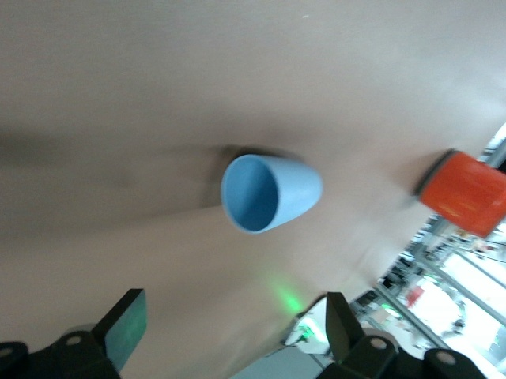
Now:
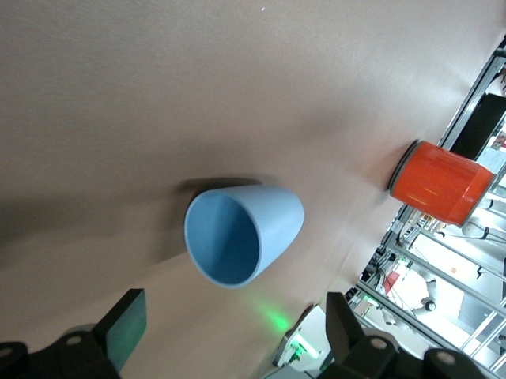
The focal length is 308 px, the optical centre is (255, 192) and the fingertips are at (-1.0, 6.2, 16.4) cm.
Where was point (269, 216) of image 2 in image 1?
[292, 184]
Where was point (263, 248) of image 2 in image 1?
[282, 205]
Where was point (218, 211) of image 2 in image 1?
[252, 172]
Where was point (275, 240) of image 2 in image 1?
[294, 204]
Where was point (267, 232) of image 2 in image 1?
[288, 196]
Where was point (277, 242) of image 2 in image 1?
[295, 206]
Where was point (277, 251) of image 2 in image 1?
[294, 214]
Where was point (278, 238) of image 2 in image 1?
[297, 203]
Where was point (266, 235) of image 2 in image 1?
[286, 196]
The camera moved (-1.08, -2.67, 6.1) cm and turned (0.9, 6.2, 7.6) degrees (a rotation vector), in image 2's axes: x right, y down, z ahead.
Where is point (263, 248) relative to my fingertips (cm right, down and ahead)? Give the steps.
Same point in image 1: (282, 205)
Lens distortion: small
Corrected for the turn = (282, 205) rotated by (-0.9, -6.2, -7.6) degrees = (251, 208)
Shift in y = 208 - 248 = -40 px
Pixels from centre = 208 - 192 = 16 px
Depth = (focal length * move down - pixels from centre * move ahead) / shift = (308 * (-2.67) - 16 * 6.1) / (-40) = (-822.36 - 97.6) / (-40) = -919.96 / (-40) = 23.0 cm
Right of the camera = (x - centre x) * depth / focal length = (263 - 255) * 23.0 / 308 = 0.6 cm
Down from the camera = (y - centre y) * depth / focal length = (248 - 192) * 23.0 / 308 = 4.2 cm
From the fingertips = (right, down, depth) - fingertips = (0.6, 4.2, 23.0) - (-1.0, 6.2, 16.4) = (1.6, -2.0, 6.6) cm
Between the fingers? no
